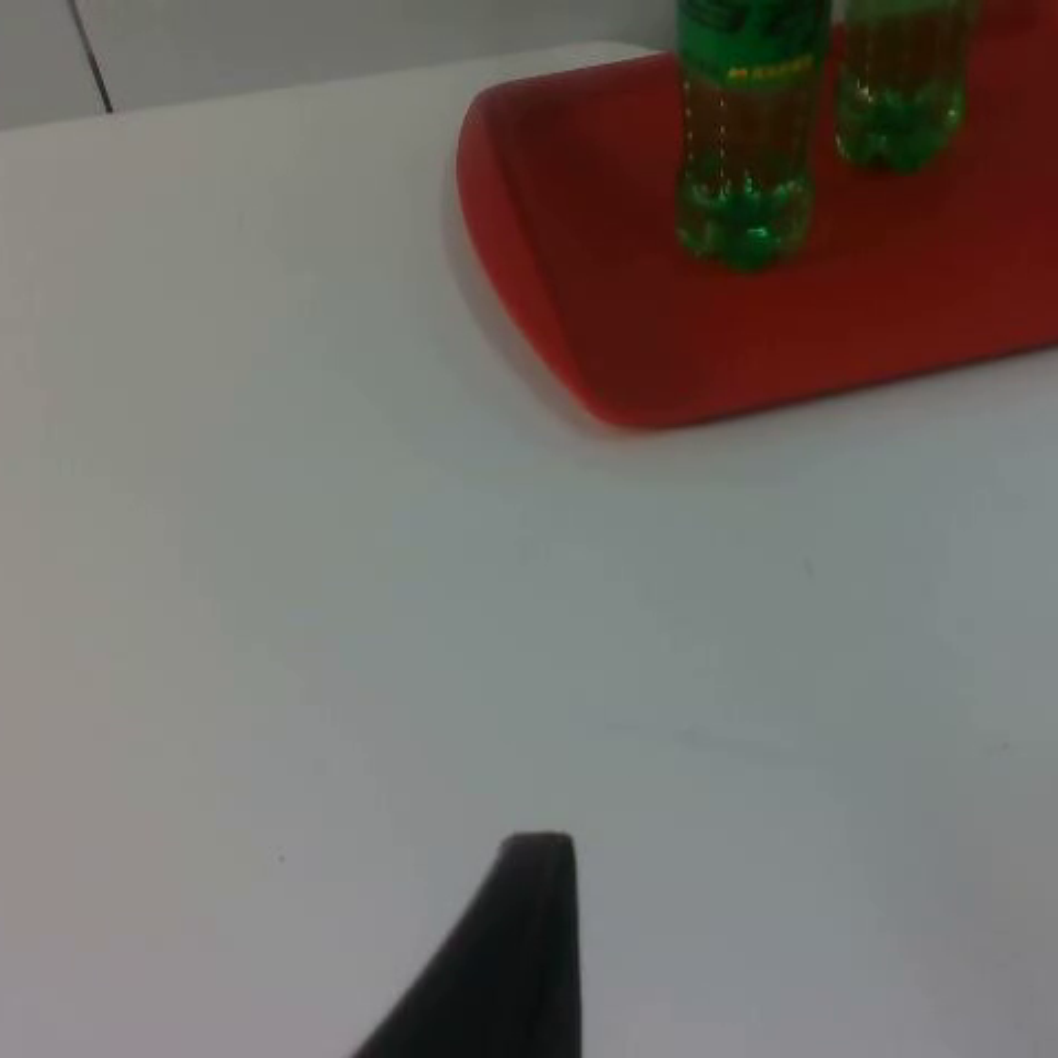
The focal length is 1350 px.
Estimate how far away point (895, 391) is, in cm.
57.0
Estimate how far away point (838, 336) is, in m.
0.586
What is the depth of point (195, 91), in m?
0.715
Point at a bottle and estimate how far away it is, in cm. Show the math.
Pixel: (752, 54)
Edge pixels: (684, 134), (810, 135)
Size in the image = √((810 − 684)² + (135 − 134)²) = 126 px
Actual size ≈ 5.3 cm
Depth = focal length × actual size ÷ size in the image = 1350 × 5.3 ÷ 126 = 56.8 cm
